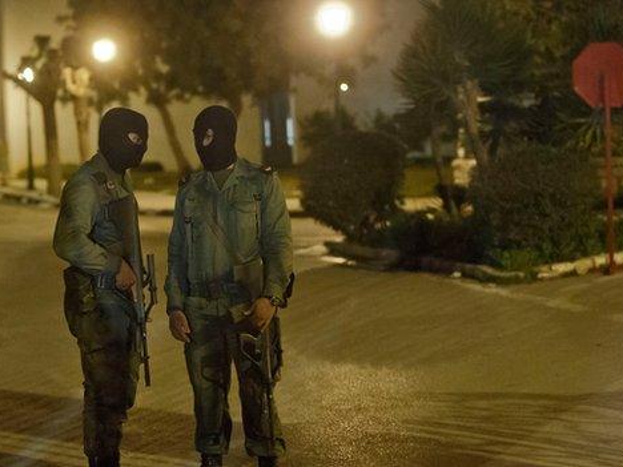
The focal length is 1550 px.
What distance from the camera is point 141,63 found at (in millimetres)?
42261

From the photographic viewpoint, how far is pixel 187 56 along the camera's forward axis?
40.8m

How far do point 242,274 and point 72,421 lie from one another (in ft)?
9.61

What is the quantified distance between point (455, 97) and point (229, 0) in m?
20.5

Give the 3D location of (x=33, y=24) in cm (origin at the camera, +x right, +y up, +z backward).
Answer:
(-1043, 786, -5818)

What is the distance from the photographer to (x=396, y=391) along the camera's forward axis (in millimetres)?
10005

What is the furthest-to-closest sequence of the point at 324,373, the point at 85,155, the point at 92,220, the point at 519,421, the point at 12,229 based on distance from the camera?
the point at 85,155
the point at 12,229
the point at 324,373
the point at 519,421
the point at 92,220

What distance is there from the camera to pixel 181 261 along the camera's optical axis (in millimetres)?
6994

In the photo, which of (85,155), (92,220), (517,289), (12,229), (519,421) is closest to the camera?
(92,220)

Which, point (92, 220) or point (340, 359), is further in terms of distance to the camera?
point (340, 359)

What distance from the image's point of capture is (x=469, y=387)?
10053 mm

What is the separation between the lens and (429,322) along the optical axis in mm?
13210

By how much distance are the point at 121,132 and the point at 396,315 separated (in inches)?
271

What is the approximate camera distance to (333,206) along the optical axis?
19243 mm

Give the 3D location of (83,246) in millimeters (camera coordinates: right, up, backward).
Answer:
(-1030, -60, -6985)

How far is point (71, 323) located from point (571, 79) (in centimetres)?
1613

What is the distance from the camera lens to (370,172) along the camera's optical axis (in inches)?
745

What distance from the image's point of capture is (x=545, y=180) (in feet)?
51.5

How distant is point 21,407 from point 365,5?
30.0 m

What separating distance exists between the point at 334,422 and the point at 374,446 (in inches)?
30.2

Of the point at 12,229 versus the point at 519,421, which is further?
the point at 12,229

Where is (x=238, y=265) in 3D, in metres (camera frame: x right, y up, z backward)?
(-0.32, -0.14, -6.87)
